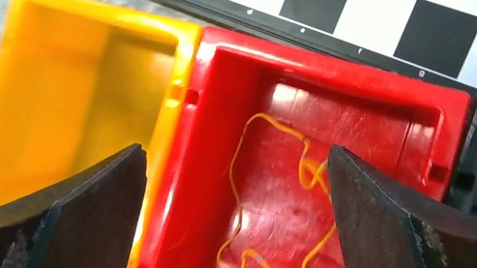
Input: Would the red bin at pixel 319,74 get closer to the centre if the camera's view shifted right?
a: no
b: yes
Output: b
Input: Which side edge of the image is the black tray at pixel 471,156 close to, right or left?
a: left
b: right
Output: b
